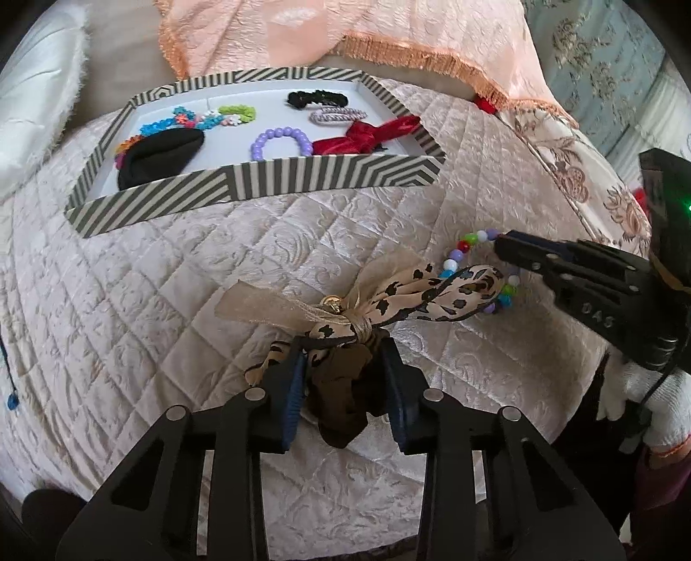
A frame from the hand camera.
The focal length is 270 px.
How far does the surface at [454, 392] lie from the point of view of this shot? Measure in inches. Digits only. 5.5
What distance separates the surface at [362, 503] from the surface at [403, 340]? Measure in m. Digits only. 0.101
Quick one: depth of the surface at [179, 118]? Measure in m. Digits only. 0.201
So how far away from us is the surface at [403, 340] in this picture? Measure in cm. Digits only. 15.2
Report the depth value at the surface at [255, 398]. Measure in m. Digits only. 0.074
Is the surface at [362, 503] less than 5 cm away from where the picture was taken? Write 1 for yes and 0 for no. 0
